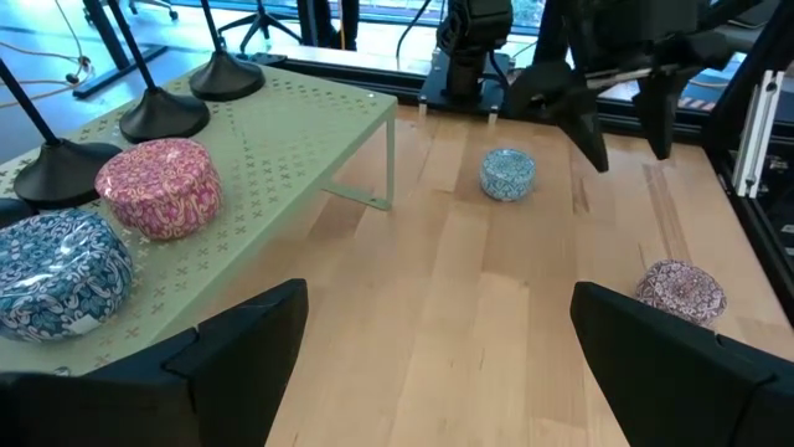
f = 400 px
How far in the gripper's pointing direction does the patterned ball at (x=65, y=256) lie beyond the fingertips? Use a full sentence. The along-axis distance from the fingertips to the patterned ball at (x=65, y=256) works out to 7.1 centimetres.
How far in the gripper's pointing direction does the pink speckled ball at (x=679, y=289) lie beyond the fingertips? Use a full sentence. The along-axis distance from the fingertips to the pink speckled ball at (x=679, y=289) works out to 21.0 centimetres.
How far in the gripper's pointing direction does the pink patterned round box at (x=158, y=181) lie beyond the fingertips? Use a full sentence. The along-axis distance from the fingertips to the pink patterned round box at (x=158, y=181) works out to 11.9 centimetres.
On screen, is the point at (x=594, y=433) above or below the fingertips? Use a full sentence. The point at (x=594, y=433) appears below the fingertips in the image.
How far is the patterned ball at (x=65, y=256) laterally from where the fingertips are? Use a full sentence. The left-right offset of the patterned ball at (x=65, y=256) with respect to the end effector is 16.6 centimetres left.
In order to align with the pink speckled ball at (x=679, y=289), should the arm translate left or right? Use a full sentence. For alignment with the pink speckled ball at (x=679, y=289), the direction of travel is right.
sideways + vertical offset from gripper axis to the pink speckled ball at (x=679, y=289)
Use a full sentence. The in-plane displacement from the gripper axis to the pink speckled ball at (x=679, y=289) amounts to 23.1 centimetres right and 11.3 centimetres down.
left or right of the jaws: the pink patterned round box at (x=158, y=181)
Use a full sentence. Horizontally, the pink patterned round box at (x=158, y=181) is offset from the gripper to the left.
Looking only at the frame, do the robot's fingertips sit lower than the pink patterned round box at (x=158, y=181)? Yes.
